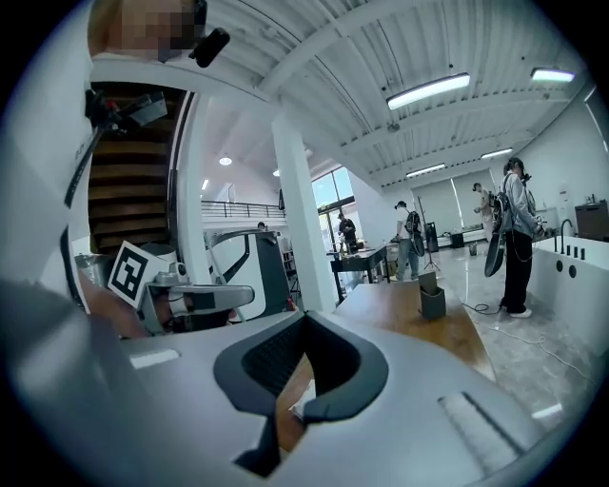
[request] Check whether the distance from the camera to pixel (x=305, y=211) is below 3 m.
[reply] Yes
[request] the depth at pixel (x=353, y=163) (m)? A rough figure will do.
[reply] 2.9
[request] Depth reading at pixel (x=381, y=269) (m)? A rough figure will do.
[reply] 2.7
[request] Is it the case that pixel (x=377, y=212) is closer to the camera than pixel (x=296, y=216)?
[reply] No
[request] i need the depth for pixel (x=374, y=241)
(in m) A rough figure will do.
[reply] 5.3
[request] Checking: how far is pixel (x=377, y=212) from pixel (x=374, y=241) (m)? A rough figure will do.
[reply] 1.1
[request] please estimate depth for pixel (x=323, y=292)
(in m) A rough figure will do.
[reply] 1.2
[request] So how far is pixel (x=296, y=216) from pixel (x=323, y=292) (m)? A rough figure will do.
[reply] 0.7
